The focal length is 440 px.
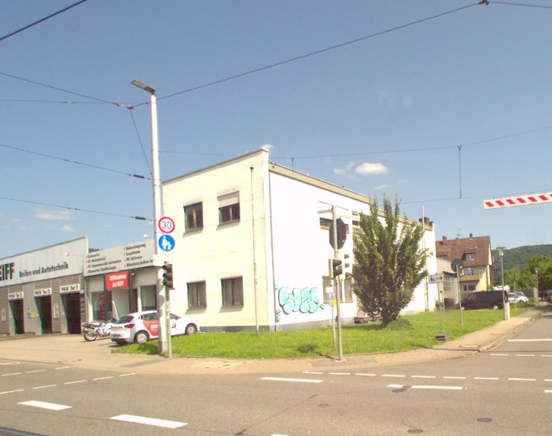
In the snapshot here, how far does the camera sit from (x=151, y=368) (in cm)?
1322

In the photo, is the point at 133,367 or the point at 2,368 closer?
the point at 133,367

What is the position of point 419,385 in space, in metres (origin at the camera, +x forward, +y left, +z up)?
(7.86, -2.81, -3.21)

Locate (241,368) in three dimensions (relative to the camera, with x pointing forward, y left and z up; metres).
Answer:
(12.03, 0.94, -4.12)

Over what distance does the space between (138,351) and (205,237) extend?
829cm

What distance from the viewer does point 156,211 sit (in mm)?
17408

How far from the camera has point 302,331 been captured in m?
19.5

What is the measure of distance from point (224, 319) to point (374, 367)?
13.5 meters

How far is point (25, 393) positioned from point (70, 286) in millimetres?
25610

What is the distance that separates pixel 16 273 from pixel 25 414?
123ft

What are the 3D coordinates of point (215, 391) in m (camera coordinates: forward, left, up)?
(8.68, 1.19, -3.42)

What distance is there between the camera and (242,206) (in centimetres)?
2292

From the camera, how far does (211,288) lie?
2396cm

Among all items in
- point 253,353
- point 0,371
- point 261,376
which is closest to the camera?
point 261,376

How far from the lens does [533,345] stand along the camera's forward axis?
12.7 metres

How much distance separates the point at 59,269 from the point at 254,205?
20276mm

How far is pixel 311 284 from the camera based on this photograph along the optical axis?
23585mm

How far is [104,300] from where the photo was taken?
32.6 meters

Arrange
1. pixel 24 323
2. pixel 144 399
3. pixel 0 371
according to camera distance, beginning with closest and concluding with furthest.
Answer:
pixel 144 399 → pixel 0 371 → pixel 24 323

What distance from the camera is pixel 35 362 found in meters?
17.4

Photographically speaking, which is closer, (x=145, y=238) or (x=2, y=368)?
(x=2, y=368)

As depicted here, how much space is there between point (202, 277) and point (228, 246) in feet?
8.38

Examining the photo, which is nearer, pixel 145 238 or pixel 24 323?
pixel 145 238
